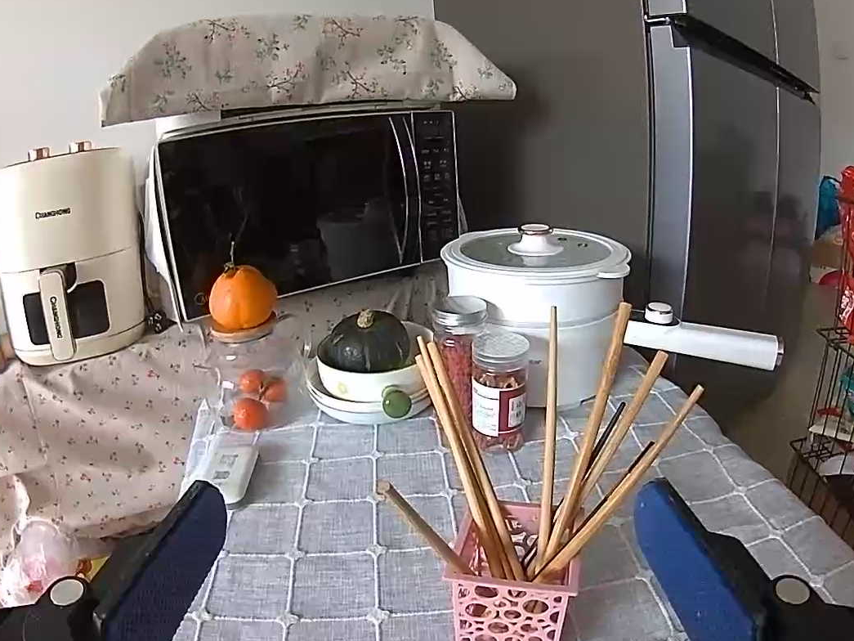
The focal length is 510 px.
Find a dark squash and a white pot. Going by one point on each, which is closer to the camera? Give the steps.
Dark squash: pixel (372, 341), depth: about 58.9 cm
White pot: pixel (525, 271), depth: about 52.1 cm
Compare the depths: 52.1 < 58.9
Closer: white pot
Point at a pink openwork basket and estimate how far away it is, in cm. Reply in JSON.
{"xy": [507, 625], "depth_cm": 27.5}
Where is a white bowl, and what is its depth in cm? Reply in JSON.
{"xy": [344, 385], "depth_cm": 56.6}
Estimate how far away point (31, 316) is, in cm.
52.8
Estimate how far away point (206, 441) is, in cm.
57.8
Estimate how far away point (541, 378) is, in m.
0.566
